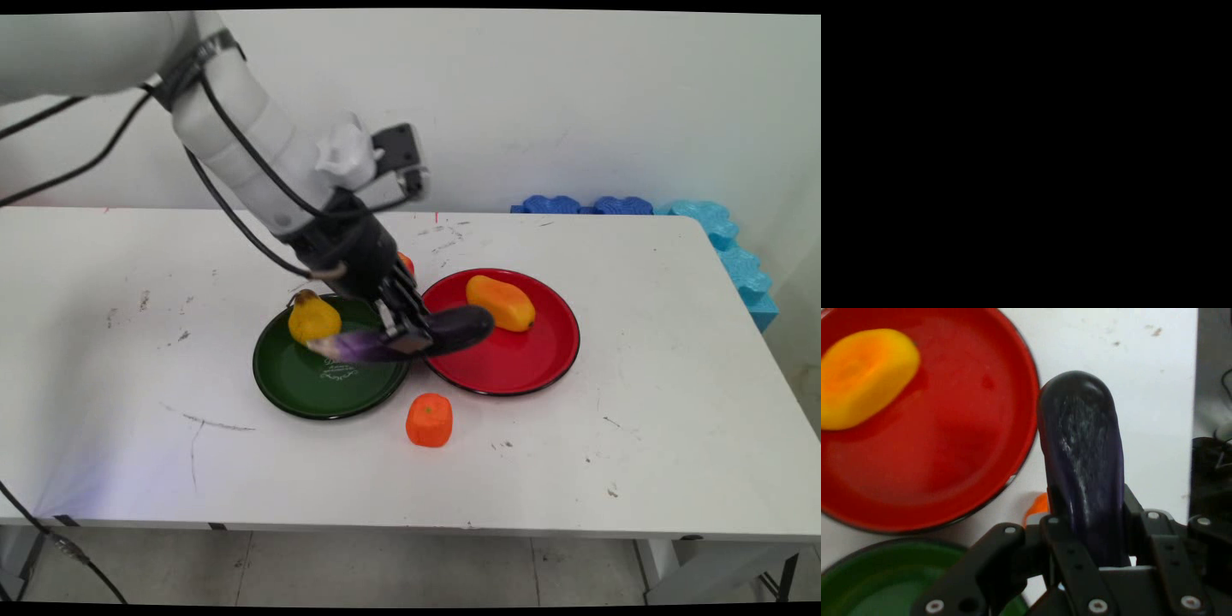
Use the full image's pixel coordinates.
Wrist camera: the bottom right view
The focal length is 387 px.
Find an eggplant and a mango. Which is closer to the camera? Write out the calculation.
Eggplant: pixel (1084, 468), depth ≈ 16.9 cm
Mango: pixel (862, 376), depth ≈ 34.0 cm
Comparison: 16.9 < 34.0
Closer: eggplant
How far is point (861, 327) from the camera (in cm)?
37.8
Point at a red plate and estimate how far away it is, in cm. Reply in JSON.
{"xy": [948, 449], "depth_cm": 36.9}
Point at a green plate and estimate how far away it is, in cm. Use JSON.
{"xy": [872, 584], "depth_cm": 33.5}
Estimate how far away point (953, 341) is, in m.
0.392
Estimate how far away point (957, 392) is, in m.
0.382
